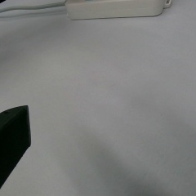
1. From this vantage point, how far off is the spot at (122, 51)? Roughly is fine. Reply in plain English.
The distance between the lens and the spot at (122, 51) is 24 cm.
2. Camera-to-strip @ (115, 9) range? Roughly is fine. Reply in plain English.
From the look of it, the strip @ (115, 9) is 28 cm from the camera.
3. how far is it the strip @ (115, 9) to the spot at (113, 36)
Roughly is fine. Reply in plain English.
From the strip @ (115, 9) to the spot at (113, 36) it is 5 cm.
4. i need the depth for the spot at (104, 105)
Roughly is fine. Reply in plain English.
From where the picture was taken, the spot at (104, 105) is about 19 cm away.
